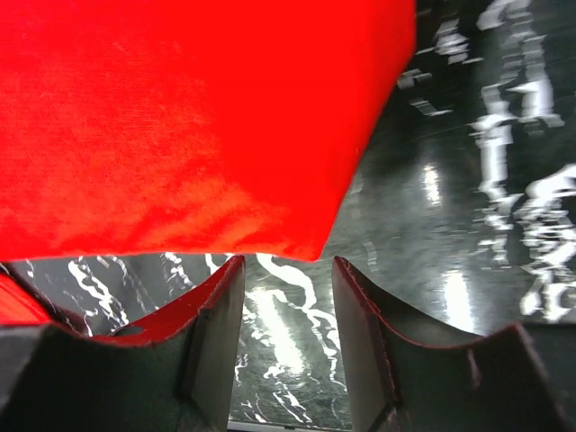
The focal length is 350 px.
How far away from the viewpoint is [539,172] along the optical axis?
0.474ft

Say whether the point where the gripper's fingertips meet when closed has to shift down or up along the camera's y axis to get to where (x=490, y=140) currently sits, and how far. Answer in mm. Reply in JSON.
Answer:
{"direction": "up", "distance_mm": 52}

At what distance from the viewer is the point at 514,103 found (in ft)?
0.438

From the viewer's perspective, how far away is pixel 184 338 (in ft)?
0.232

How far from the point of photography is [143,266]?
24.8cm

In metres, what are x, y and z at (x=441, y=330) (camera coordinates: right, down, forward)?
(0.031, 0.023, 0.074)

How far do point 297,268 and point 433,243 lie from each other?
7.8 cm

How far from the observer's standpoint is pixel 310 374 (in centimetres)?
26.5

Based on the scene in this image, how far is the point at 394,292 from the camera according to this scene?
0.199 m

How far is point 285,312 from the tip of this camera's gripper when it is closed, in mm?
95

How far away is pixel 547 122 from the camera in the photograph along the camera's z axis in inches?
5.28

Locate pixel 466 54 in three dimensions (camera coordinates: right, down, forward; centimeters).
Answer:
(6.5, -6.1, 12.9)

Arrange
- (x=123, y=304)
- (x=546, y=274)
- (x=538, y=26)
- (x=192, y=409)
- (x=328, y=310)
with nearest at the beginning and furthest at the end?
(x=192, y=409) → (x=538, y=26) → (x=546, y=274) → (x=328, y=310) → (x=123, y=304)

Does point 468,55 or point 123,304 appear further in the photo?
point 123,304

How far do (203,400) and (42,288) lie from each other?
0.294 meters

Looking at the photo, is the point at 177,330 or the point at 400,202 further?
the point at 400,202

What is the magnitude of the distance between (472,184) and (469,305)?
0.074 meters

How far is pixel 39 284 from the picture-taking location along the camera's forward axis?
0.986 ft

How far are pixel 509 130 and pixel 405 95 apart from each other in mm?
43

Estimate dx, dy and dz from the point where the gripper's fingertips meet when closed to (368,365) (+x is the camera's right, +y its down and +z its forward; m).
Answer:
(0.021, 0.016, -0.063)

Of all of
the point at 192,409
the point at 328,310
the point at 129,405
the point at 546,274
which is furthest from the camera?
the point at 328,310

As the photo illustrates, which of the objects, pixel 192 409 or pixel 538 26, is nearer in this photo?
pixel 192 409

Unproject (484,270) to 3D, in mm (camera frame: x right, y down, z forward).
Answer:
(97, 26, 177)

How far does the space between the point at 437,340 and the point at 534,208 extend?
12.1 centimetres

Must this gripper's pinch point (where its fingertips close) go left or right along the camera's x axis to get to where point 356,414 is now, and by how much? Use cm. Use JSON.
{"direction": "right", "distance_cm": 2.1}

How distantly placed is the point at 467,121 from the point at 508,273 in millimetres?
82

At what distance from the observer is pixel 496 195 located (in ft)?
0.507
